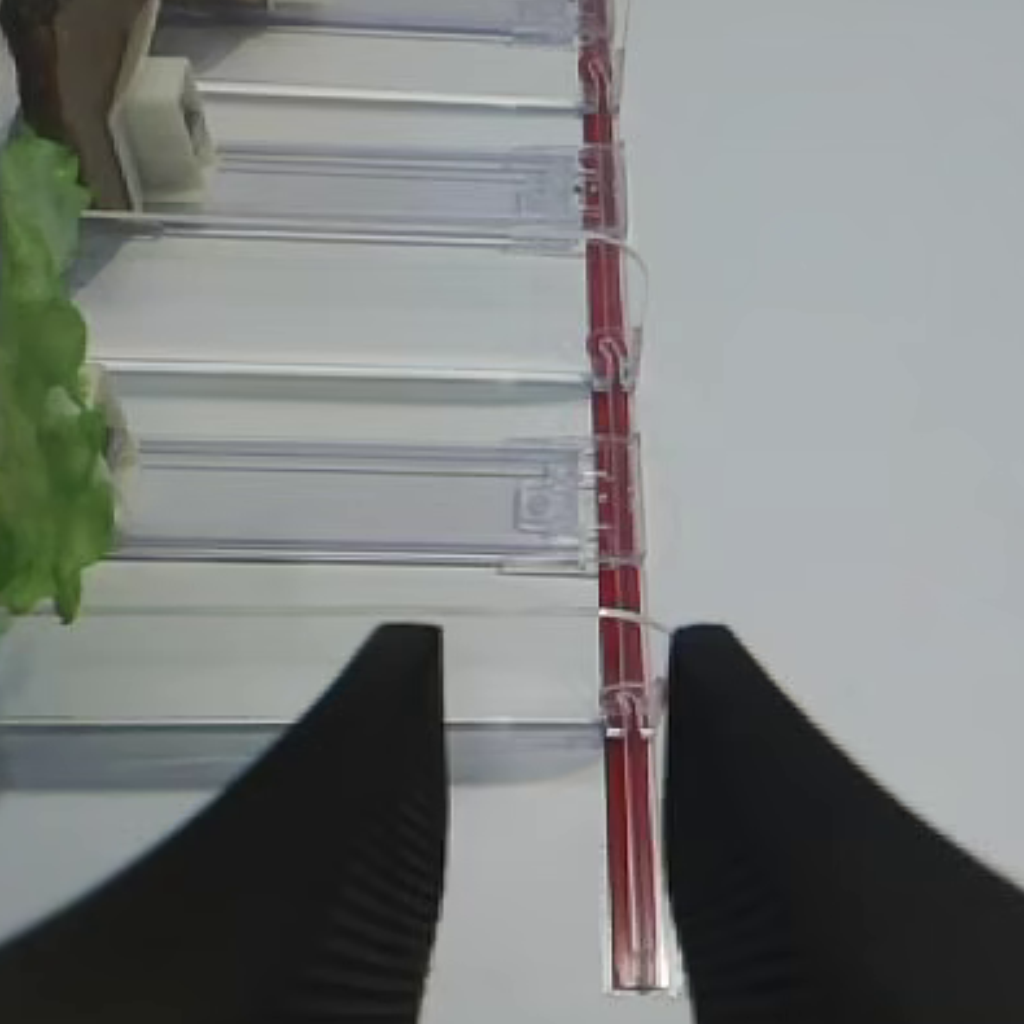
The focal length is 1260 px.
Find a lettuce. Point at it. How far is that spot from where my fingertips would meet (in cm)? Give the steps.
Where the fingertips would meet: pixel (560, 687), depth ~ 12.2 cm
Lettuce: pixel (42, 400), depth ~ 23.8 cm
Forward = object depth - fingertip depth = 23.8 - 12.2 = 11.6 cm
Right of the fingertips ~ -9.7 cm
Down from the fingertips ~ -3.0 cm
Distance = sqrt(forward**2 + right**2 + down**2) = sqrt(11.6**2 + (-9.7)**2 + (-3.0)**2) = 15.4 cm
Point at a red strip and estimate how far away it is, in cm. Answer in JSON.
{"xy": [610, 364], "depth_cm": 36.3}
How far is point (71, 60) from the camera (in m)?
0.318
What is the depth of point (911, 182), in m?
0.418
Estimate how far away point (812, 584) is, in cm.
32.4
